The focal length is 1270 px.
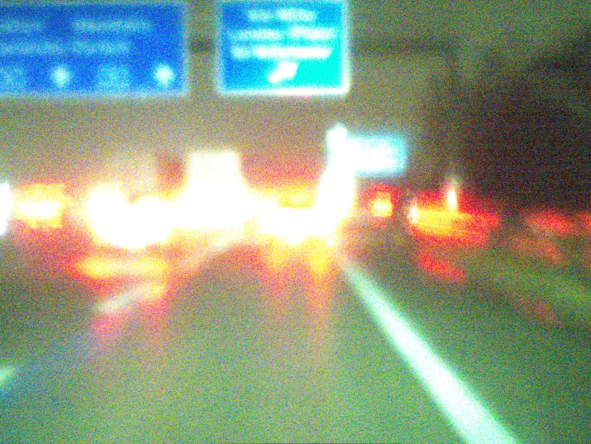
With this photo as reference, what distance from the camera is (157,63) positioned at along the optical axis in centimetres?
4599

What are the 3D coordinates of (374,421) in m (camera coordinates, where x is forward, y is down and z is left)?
(8.88, 1.39, -0.55)

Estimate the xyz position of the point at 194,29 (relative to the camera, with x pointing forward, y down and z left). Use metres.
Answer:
(45.98, -6.93, 3.67)

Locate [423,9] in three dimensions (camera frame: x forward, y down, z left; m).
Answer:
(46.04, -7.69, -4.64)

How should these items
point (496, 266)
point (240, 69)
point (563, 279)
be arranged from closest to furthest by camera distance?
1. point (563, 279)
2. point (496, 266)
3. point (240, 69)

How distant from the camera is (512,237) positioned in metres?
28.4

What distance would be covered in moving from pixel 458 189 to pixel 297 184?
594cm

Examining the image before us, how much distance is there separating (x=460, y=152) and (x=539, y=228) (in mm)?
19837

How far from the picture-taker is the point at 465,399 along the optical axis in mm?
9876

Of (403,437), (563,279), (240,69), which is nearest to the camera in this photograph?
(403,437)

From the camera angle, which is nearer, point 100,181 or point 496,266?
point 496,266

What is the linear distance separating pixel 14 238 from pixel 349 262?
40.3ft

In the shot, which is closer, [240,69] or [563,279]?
[563,279]

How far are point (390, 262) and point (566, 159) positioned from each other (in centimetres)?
795

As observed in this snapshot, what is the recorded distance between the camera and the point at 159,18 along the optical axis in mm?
45984

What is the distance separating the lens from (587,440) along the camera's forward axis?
314 inches

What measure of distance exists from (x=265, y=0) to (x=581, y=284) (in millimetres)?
28912

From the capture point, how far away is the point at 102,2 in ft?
151

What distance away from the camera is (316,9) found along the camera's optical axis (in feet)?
151

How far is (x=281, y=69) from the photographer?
151 ft

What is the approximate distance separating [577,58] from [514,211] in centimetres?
1162

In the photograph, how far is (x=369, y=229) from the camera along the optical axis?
152 ft

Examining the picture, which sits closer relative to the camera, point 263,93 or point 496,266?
point 496,266
